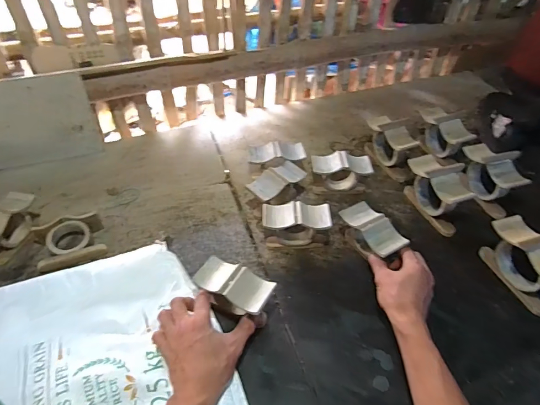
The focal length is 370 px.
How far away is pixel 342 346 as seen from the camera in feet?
1.746

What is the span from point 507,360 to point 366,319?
0.636 ft

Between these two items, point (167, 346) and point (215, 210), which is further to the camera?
point (215, 210)

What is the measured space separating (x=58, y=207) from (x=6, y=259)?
0.143 meters

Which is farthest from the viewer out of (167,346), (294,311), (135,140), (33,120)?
(135,140)

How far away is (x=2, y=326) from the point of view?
0.530 metres

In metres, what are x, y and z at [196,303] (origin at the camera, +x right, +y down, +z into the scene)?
(-0.100, 0.139, 0.507)

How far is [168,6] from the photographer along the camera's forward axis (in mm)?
773

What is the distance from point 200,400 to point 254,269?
0.238 m

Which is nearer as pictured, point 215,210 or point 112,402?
point 112,402

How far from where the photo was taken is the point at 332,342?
536mm

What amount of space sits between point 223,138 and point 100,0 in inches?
14.46

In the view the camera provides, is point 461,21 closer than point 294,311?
No

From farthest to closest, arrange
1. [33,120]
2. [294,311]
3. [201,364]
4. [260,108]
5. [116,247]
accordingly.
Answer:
[260,108]
[33,120]
[116,247]
[294,311]
[201,364]

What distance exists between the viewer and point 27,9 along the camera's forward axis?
70.2cm

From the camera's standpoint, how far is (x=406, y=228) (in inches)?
26.56

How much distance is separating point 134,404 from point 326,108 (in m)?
0.794

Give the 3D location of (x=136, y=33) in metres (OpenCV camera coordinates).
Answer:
(-0.283, -0.360, 0.788)

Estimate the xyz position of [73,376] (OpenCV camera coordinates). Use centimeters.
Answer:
(-25.1, 22.2, 47.5)

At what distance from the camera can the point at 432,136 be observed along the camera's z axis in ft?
2.756

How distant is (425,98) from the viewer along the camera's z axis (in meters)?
0.998

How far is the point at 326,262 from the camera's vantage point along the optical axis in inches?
24.99

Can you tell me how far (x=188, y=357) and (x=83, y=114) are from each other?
596 millimetres
